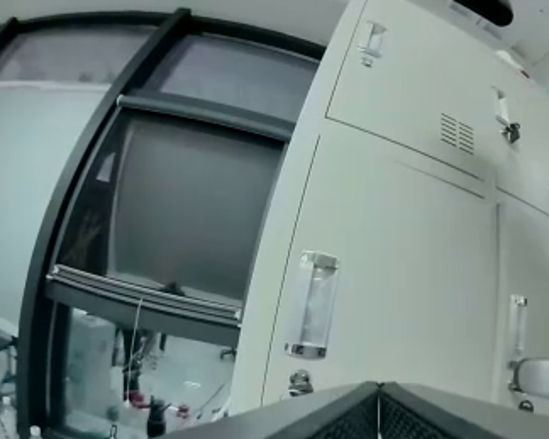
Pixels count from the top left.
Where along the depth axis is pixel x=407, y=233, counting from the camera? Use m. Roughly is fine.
0.27 m
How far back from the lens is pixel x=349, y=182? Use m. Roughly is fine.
0.29 m
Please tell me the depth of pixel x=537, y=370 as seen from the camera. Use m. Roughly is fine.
0.08 m
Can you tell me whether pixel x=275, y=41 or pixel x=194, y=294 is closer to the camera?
pixel x=194, y=294
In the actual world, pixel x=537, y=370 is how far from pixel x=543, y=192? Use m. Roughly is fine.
0.43 m
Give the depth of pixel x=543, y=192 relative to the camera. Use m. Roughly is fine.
0.31 m
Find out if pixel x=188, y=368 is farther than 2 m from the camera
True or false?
false
